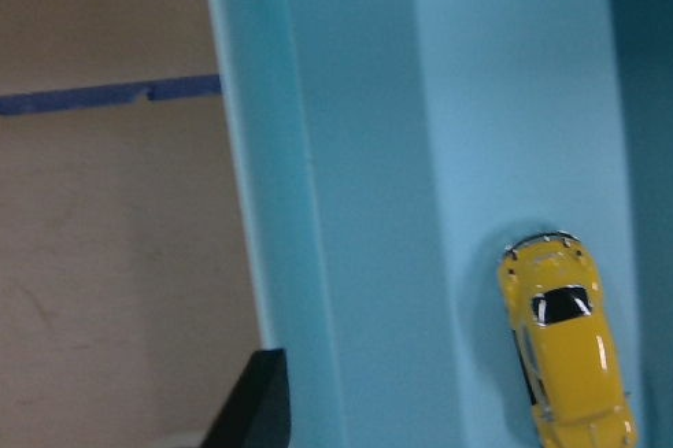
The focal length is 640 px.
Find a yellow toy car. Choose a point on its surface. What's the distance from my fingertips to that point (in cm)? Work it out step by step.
Where the fingertips would meet: pixel (477, 361), depth: about 16.0 cm
Yellow toy car: pixel (547, 274), depth: about 29.7 cm
Ahead = object depth - fingertip depth = 29.7 - 16.0 = 13.7 cm
Right of the fingertips: about 4.3 cm
Down from the fingertips: about 0.9 cm
Distance = sqrt(ahead^2 + right^2 + down^2) = sqrt(13.7^2 + 4.3^2 + 0.9^2) = 14.4 cm
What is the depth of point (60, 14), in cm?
30.5
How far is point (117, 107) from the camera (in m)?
0.311
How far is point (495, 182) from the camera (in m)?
0.325
